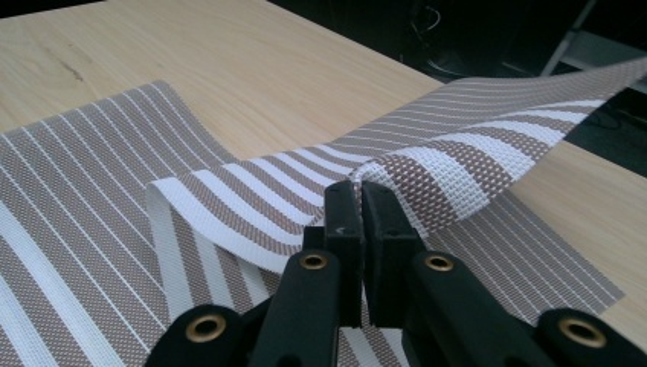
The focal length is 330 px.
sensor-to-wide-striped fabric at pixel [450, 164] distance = 133 millimeters
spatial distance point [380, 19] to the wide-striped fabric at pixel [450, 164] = 1853 millimeters
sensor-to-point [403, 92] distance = 411 millimeters
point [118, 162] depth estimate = 276 millimeters
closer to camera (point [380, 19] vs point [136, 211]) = Point [136, 211]
